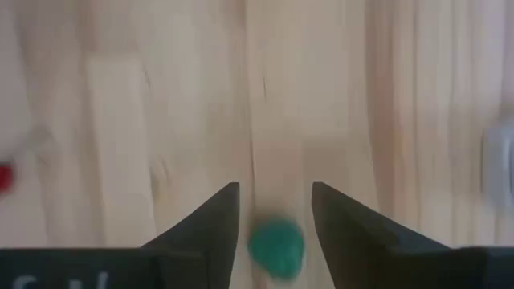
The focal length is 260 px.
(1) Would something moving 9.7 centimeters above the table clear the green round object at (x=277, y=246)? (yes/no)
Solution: Yes.
